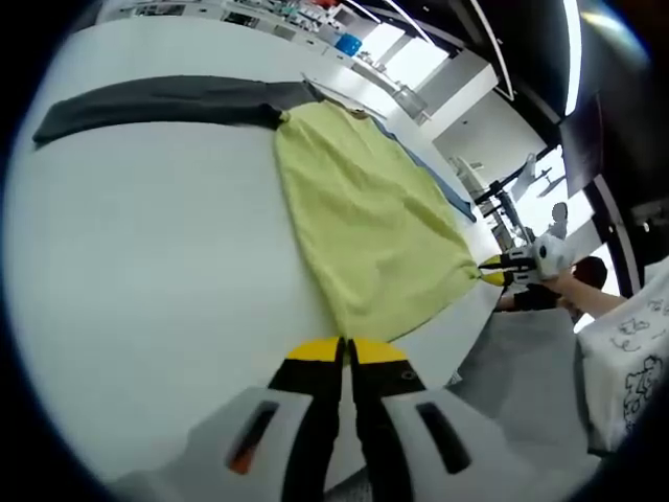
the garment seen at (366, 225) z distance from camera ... 20 centimeters.
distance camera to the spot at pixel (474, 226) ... 54 centimeters.
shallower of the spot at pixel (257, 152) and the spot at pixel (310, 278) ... The spot at pixel (310, 278).
